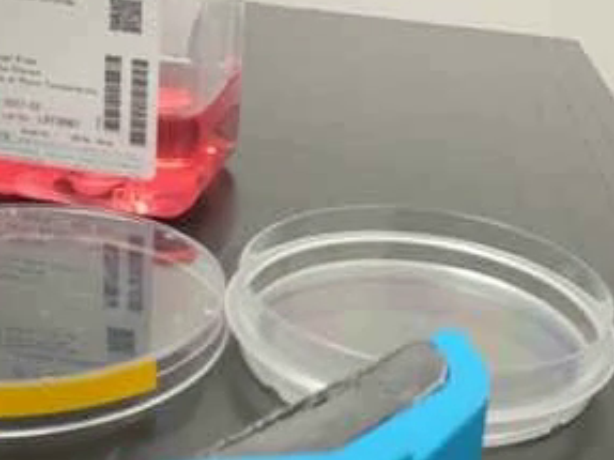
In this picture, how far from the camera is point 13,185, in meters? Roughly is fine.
0.29 m
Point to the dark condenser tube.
No dark condenser tube in this image
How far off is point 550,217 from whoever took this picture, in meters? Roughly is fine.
0.32 m
